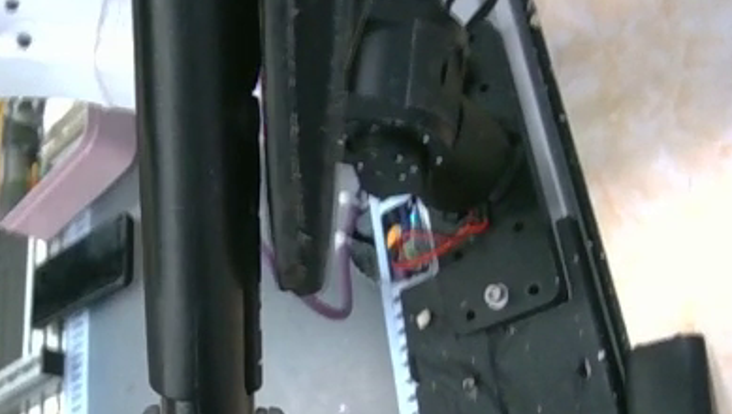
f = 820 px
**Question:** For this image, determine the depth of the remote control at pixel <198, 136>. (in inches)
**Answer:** 3.6 inches

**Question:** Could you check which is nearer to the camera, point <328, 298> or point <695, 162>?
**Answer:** point <695, 162>

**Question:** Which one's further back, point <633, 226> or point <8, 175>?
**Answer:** point <8, 175>

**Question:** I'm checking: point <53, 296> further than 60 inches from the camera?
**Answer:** no

